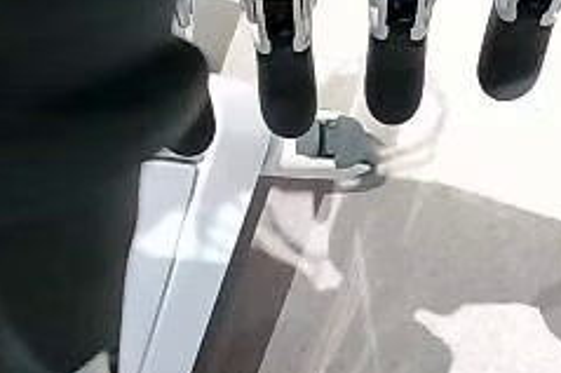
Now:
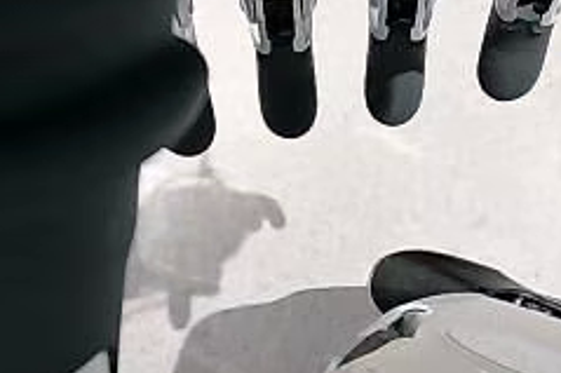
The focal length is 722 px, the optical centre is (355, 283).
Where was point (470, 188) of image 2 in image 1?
out of view
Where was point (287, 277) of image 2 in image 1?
out of view
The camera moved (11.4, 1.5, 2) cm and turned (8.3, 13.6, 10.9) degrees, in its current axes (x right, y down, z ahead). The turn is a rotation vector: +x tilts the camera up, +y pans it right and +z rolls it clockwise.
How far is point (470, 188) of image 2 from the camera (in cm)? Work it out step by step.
Match in image 1: out of view, so can't triangulate
Depth by eye ≈ 59.9 cm
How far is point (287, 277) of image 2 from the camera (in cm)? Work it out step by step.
Match in image 1: out of view, so can't triangulate
Depth by eye ≈ 65.3 cm
